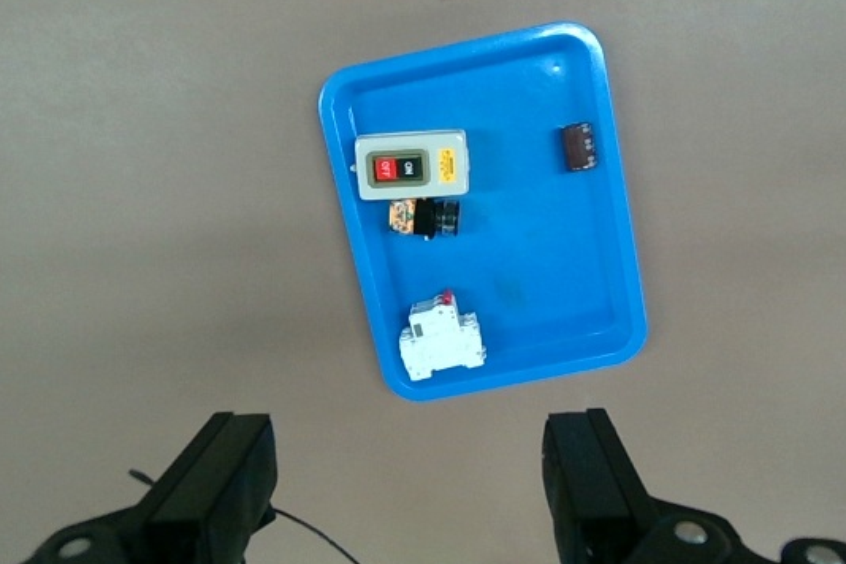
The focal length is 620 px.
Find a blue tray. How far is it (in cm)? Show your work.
Position in the image: (541, 260)
Edges: (453, 44), (524, 381)
Apparent size = √((524 - 453)² + (381 - 44)²) = 344 px
True size ≈ 32.9 cm
Distance from the camera = focal length · true size / apparent size = 620 · 32.9 / 344 = 59.3 cm
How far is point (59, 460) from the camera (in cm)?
66.2
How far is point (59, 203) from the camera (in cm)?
61.0
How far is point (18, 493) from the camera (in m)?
0.671
